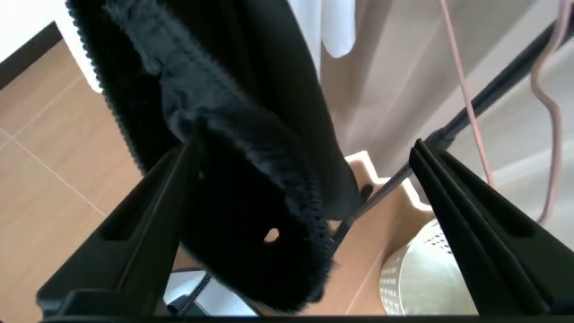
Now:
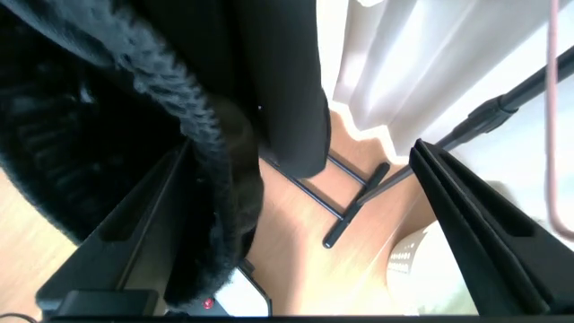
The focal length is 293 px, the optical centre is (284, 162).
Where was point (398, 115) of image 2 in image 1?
[376, 140]
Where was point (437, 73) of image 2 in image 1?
[403, 103]
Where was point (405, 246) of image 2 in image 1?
[392, 261]
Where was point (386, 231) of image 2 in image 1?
[375, 249]
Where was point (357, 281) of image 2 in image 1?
[352, 299]
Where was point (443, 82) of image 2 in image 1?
[409, 110]
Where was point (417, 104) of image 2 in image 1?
[391, 130]
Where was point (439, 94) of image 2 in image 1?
[407, 121]
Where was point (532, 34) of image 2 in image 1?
[470, 73]
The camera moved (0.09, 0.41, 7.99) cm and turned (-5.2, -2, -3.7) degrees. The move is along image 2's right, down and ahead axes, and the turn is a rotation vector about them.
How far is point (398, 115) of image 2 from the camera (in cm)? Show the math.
In image 1: (376, 140)
Lens distortion: small
Without the rotation = (376, 140) rotated by (5.2, 2, 3.7) degrees = (390, 119)
Parallax in x = 390 - 398 = -8 px, too small to triangulate
Depth by eye ~ 103.4 cm
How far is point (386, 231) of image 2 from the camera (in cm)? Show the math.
In image 1: (375, 249)
Lens distortion: small
Without the rotation = (375, 249) rotated by (5.2, 2, 3.7) degrees = (379, 227)
Parallax in x = 379 - 386 = -7 px, too small to triangulate
Depth by eye ~ 111.6 cm
